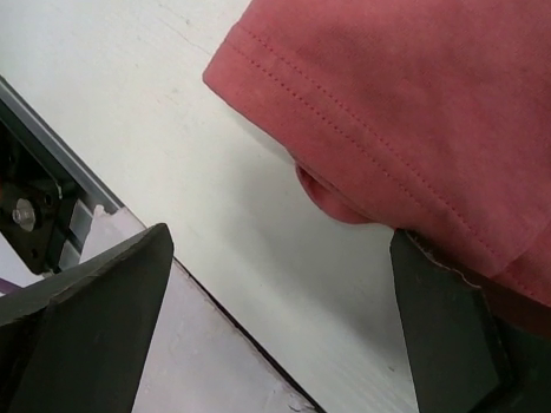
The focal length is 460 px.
- Estimate depth: the surface at (538, 335). In cm, please. Digits only.
= 6.7
- So which is further, the surface at (491, 389) or the surface at (194, 102)?
= surface at (194, 102)
- I need to know: is the surface at (216, 319) nearer the camera than the surface at (546, 17) is? True or false?
= False.
- Range to the surface at (250, 133)? In cm, please. Digits only.
= 17.6
- What's the depth of the surface at (191, 373) in this frame? In cm, please. Digits only.
= 21.9
- Please compute the straight-line distance between the surface at (250, 133) and the surface at (216, 319). In cm, please. Digits only.
= 8.2
